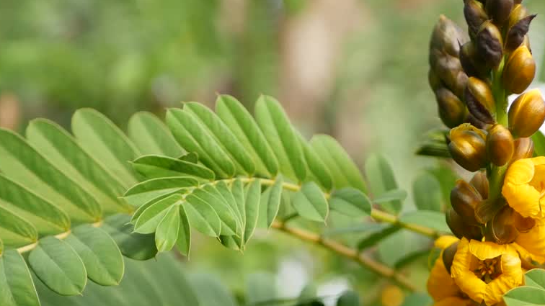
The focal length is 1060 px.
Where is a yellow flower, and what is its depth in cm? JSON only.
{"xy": [486, 270], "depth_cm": 41.6}
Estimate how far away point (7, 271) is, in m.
0.41
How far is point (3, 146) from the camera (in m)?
0.46
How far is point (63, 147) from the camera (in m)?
0.48
